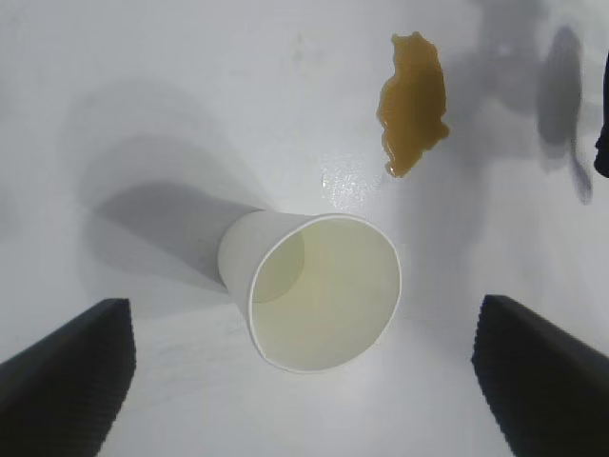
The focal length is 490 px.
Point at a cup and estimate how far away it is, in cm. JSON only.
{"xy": [314, 281], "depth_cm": 26.7}
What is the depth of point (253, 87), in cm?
24.9
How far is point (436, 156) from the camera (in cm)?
30.4
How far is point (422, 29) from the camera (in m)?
0.283
